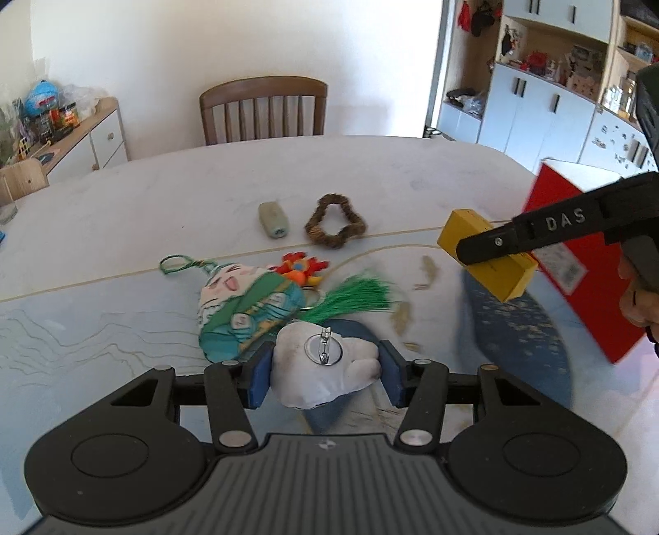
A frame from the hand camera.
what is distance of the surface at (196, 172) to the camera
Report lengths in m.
0.403 meters.
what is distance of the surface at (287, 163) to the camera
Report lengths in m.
0.424 meters.
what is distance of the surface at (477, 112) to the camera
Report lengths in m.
2.200 meters.
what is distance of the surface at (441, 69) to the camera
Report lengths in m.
2.346 meters.
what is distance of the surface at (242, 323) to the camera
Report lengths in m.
0.190 meters.
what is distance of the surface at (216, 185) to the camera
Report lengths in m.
0.376 meters.
